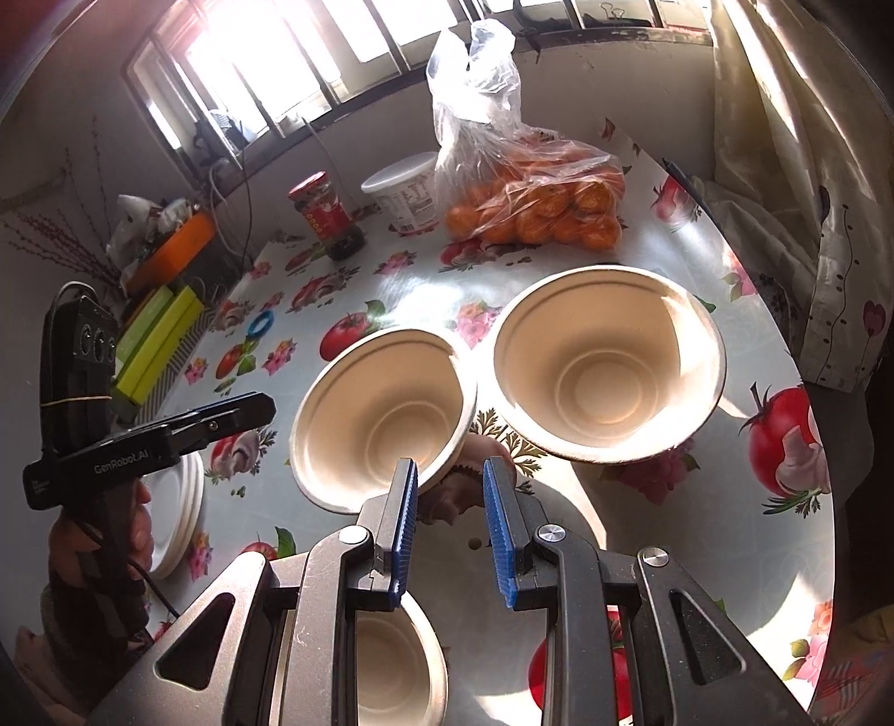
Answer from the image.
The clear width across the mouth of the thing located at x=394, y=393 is 121 mm.
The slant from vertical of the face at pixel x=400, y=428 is 85°.
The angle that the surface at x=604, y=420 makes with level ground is 1°.
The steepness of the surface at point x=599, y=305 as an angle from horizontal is 56°.
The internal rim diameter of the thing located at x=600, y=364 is 120 mm.
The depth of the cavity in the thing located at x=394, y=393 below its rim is 48 mm.
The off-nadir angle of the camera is 46°.
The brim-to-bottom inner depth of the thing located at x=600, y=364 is 47 mm.
